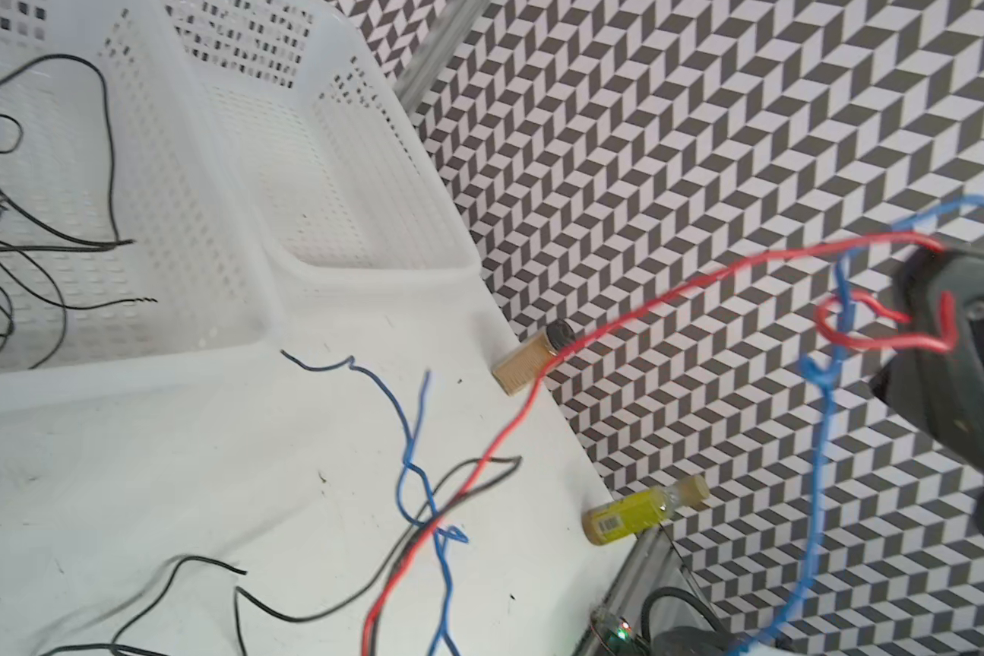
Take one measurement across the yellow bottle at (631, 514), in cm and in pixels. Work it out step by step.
True span ≈ 15.2 cm
Edges: (584, 531), (708, 488)
Span in pixels = √((708 - 584)² + (531 - 488)²) = 131 px
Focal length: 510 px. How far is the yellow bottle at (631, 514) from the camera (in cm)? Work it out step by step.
Depth = focal length × true span / span in pixels = 510 × 15.2 / 131 = 59.2 cm
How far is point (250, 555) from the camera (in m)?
0.371
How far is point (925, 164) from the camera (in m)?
0.503
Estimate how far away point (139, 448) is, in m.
0.356
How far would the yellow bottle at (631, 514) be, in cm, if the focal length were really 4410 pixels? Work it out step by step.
Depth = focal length × true span / span in pixels = 4410 × 15.2 / 131 = 511.7 cm
